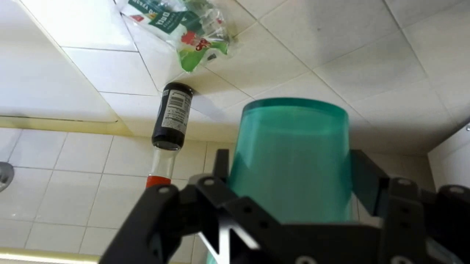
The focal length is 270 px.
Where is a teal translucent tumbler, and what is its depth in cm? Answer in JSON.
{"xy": [289, 172], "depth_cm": 12.9}
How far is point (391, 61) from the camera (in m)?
0.330
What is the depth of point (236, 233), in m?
0.096
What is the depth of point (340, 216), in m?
0.129
